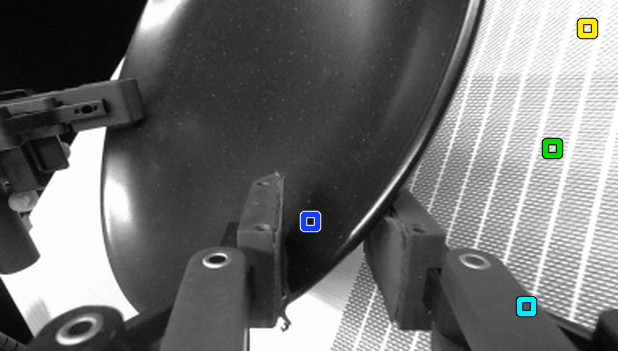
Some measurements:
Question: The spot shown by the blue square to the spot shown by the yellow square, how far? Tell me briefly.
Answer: They're about 18.1 centimeters apart.

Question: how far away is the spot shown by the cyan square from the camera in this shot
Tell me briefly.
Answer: It's 5.8 centimeters away.

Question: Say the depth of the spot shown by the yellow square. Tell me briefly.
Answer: Looks like 18.0 centimeters.

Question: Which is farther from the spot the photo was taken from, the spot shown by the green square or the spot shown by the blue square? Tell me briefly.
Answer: The spot shown by the green square sits farther back.

